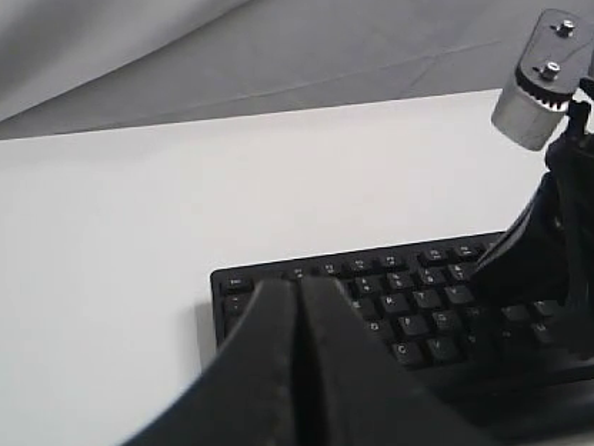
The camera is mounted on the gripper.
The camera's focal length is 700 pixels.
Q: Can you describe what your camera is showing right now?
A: A black keyboard lies on a plain white surface, with a dark mechanical part holding a grey cylinder at the right and a blurry dark shape close to the camera at the bottom.
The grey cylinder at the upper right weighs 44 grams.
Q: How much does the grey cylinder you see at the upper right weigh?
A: It weighs 44 grams.
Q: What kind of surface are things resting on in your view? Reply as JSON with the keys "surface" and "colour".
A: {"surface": "flat tabletop", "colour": "white"}
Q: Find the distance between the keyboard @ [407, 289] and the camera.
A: 394mm
